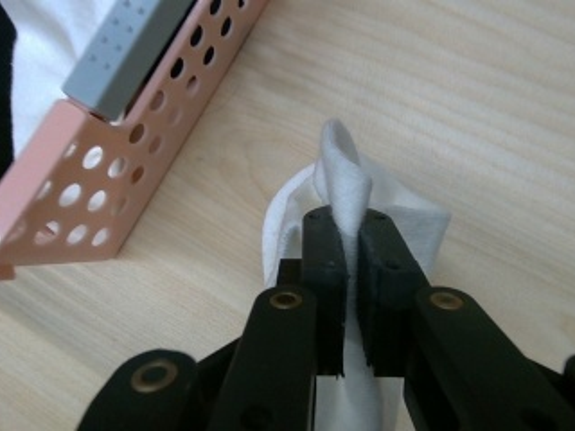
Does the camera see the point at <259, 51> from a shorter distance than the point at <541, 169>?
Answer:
No
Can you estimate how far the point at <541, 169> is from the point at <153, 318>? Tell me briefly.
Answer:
They're about 0.187 m apart.
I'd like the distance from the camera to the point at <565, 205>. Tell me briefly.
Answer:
It's roughly 0.161 m from the lens.
